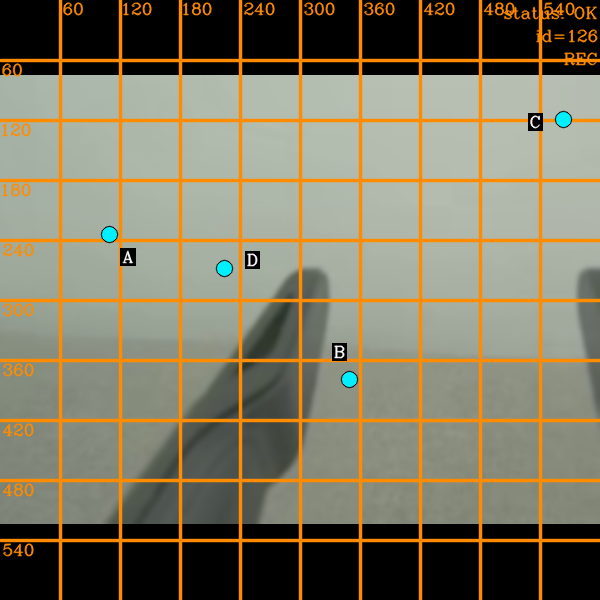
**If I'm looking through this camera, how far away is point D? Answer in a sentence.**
That's 0.776 meters.

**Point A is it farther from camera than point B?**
yes

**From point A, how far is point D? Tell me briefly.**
About 0.150 meters apart.

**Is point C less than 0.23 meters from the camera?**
no

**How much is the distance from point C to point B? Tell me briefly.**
Straight line: 0.324 meters.

